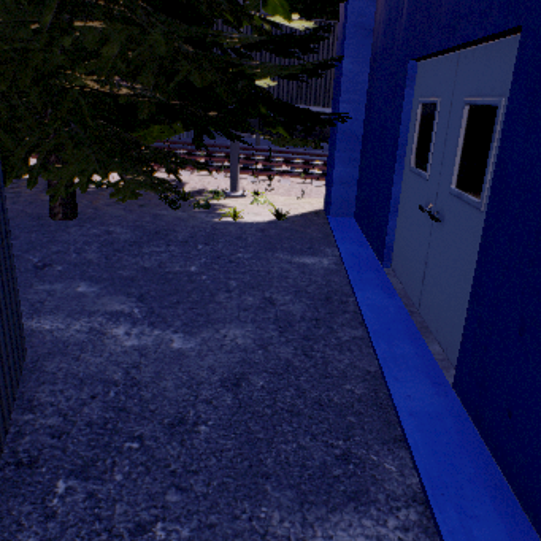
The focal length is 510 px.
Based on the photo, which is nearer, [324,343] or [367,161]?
[324,343]

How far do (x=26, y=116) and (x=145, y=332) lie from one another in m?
3.43

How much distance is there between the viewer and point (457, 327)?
3.97 metres

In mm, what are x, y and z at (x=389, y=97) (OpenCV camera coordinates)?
(1635, -2306, 6770)

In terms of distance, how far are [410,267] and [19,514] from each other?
4263 mm

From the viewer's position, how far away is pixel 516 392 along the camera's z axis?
2.69 m

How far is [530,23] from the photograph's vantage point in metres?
2.83

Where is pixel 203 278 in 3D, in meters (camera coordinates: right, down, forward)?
(-0.72, 0.11, 5.98)

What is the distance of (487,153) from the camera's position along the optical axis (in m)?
3.64

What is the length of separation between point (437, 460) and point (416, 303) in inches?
98.9

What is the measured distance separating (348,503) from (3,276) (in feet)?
8.41

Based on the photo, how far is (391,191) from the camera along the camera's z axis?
632 cm

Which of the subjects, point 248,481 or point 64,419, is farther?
point 64,419

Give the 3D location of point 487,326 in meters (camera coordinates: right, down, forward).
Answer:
(1.43, 0.37, 3.13)

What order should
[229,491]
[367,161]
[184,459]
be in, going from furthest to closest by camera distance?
1. [367,161]
2. [184,459]
3. [229,491]

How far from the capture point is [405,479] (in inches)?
111

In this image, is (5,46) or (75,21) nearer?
(5,46)

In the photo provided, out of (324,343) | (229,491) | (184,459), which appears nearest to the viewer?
(229,491)

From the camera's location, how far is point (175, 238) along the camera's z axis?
24.7 feet

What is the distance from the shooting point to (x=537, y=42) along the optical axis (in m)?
2.74

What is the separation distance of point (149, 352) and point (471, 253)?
2.67 m

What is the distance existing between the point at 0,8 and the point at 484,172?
16.8 feet

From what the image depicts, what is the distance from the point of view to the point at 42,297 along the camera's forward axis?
525 cm
